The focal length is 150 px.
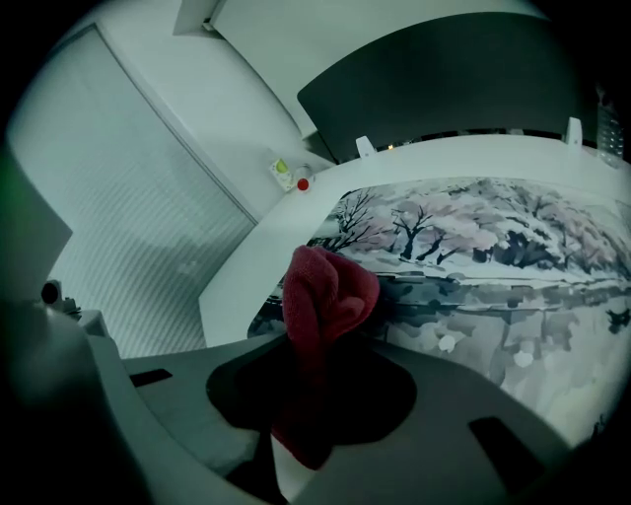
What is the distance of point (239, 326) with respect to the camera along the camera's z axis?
19.1 cm

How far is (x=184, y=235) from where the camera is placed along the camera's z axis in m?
0.388

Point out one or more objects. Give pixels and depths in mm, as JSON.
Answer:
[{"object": "bunched dark red cloth", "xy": [327, 295], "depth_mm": 91}]

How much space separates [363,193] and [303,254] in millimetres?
200

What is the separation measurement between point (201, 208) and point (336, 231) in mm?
468

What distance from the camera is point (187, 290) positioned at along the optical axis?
398 millimetres

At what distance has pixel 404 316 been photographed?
0.314ft

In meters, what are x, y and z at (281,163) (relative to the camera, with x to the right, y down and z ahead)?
(-0.121, -0.323, 0.476)

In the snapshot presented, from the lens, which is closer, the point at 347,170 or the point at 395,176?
the point at 395,176

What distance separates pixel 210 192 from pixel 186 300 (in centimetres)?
37.0

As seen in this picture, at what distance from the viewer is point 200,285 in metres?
0.426

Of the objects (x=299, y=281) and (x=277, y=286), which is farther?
(x=277, y=286)

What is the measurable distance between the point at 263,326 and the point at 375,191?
0.842ft

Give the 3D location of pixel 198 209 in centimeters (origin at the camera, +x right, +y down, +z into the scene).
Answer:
(-38.3, -14.6, 40.7)

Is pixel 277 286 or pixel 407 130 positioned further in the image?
pixel 407 130

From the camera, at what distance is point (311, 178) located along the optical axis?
450mm

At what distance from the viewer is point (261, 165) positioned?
1.650ft

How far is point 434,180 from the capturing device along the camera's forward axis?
0.166 meters
